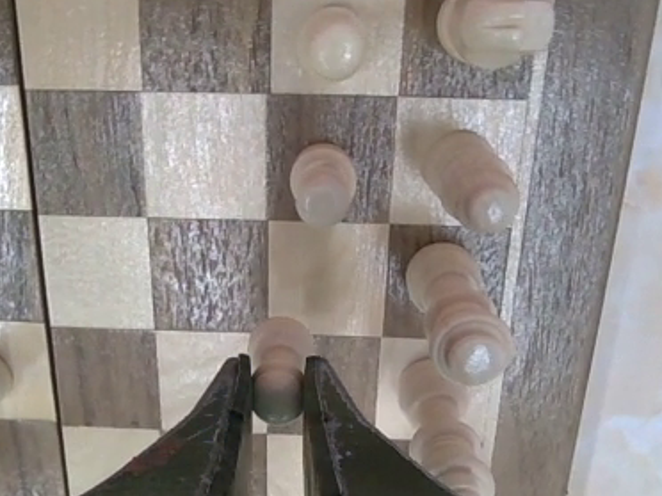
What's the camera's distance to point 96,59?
16.1 centimeters
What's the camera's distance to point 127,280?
17.8 centimeters
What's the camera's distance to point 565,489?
19.8 centimeters
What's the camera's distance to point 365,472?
8.6 centimeters
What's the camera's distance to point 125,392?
18.8 centimeters
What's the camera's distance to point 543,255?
17.6 centimeters
